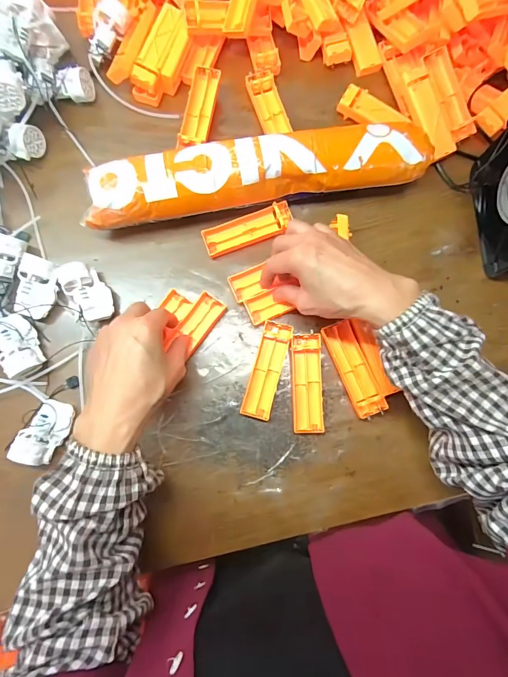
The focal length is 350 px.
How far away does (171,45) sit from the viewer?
17.26 inches

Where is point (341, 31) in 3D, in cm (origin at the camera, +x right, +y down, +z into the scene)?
(11.0, -38.7, 44.4)

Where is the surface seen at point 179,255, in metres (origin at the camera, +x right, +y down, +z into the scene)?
(-0.092, -0.103, 0.435)

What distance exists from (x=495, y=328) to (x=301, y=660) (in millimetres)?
399

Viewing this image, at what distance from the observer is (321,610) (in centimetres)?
23.8

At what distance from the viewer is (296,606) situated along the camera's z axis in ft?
0.803

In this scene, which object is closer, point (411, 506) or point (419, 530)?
point (419, 530)

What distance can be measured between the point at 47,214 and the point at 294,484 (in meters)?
0.447

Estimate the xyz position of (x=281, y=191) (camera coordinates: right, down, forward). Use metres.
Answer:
(0.032, -0.170, 0.407)

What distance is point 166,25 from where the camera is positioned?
0.436 metres

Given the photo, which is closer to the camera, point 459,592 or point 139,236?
point 459,592

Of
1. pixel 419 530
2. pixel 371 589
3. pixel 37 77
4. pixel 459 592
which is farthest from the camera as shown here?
pixel 37 77

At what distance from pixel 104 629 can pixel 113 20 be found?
0.636 metres

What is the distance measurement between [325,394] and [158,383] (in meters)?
0.198

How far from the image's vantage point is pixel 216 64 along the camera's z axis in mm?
465

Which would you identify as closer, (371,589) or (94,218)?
(371,589)

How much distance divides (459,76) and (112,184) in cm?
44.9

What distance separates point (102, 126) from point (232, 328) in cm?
32.1

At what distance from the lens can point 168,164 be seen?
14.84 inches

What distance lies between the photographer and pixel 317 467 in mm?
396

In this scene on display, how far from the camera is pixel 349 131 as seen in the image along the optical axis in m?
0.387

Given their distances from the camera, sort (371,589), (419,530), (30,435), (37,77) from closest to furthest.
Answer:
(371,589) < (419,530) < (30,435) < (37,77)

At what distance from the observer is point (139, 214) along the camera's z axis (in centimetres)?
39.0
